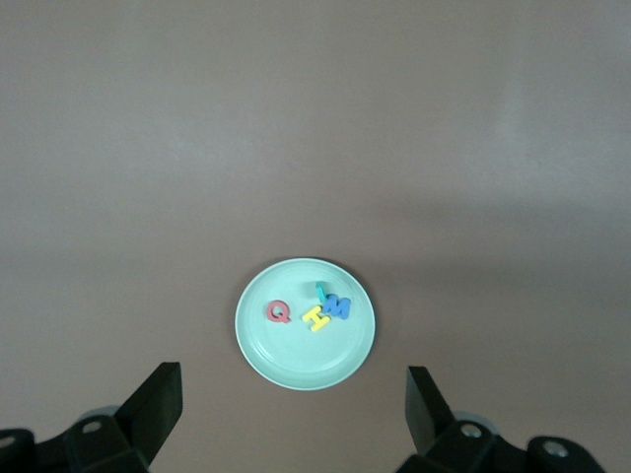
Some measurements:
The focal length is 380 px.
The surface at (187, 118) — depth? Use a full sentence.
The surface at (187, 118) appears at a camera distance of 526 millimeters.

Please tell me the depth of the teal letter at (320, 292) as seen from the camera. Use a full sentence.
The camera's distance to the teal letter at (320, 292) comes out to 527 millimeters.

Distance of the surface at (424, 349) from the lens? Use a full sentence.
The estimated depth of the surface at (424, 349) from the camera is 579 millimeters.

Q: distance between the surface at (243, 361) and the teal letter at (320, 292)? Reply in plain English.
Straight-line distance, the surface at (243, 361) to the teal letter at (320, 292): 174 millimeters.

